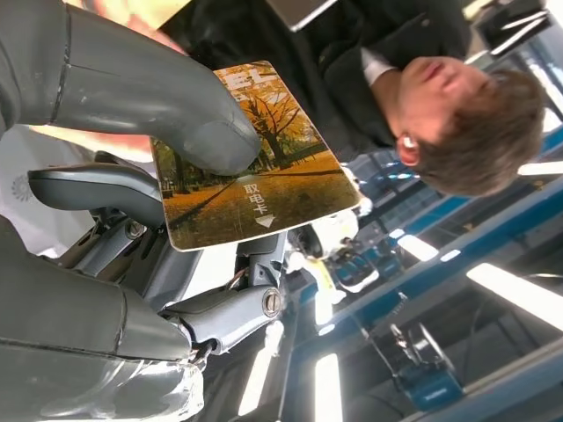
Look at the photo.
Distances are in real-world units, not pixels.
The direct distance between the point at <456, 393> and the point at <406, 339> works out to 1.1 feet.
The direct distance between the point at <423, 200> and the point at <485, 303> works out to 6.2 feet.
The direct distance between the point at <365, 266> and the point at <559, 119> works out to 13.7 feet.
The camera sees the point at <456, 393> at a depth of 6.8 feet.
The point at <480, 232> lies at roughly 12.9 feet from the camera.
The distance between the lens and the point at <423, 200> is 16.5 feet.
